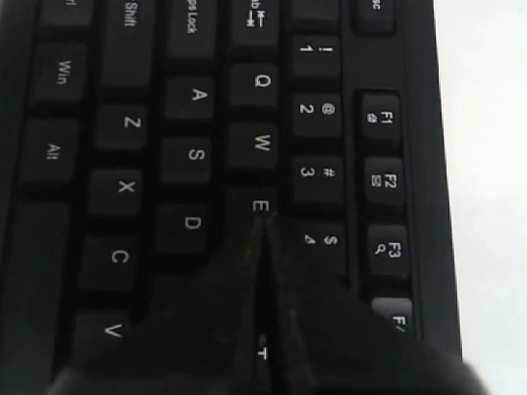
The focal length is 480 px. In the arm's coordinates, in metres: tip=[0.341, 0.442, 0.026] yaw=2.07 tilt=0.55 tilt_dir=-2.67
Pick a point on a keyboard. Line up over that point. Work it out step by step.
Keyboard: at (131, 135)
Going straight down, the gripper lands at: (260, 271)
Error right in the picture ~ -0.038 m
Error up in the picture ~ 0.038 m
Picture right, in the arm's axes = (cos(yaw), sin(yaw)) = (cos(2.07), sin(2.07)) = (-0.479, 0.878)
Picture up, in the arm's axes = (-sin(yaw), cos(yaw)) = (-0.878, -0.479)
Move = error right * picture right + error up * picture up = -0.038 * (-0.479, 0.878) + 0.038 * (-0.878, -0.479) = (-0.015, -0.052) m
New position = tip + move = (0.341, 0.442) + (-0.015, -0.052) = (0.326, 0.390) m
Distance to move = sqrt((-0.015)**2 + (-0.052)**2) = 0.054 m
Lined up to begin with (within 0.02 m)? 0.054 >= 0.02, so no
